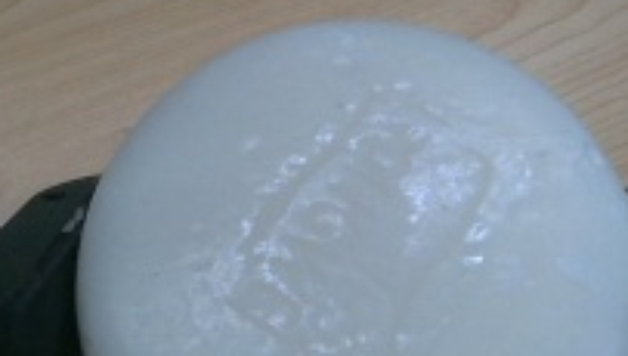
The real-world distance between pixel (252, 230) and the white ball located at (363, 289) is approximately 1.3 centimeters.
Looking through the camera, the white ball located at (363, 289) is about 6.8 centimeters away.
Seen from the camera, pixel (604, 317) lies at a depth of 7.0 centimeters.
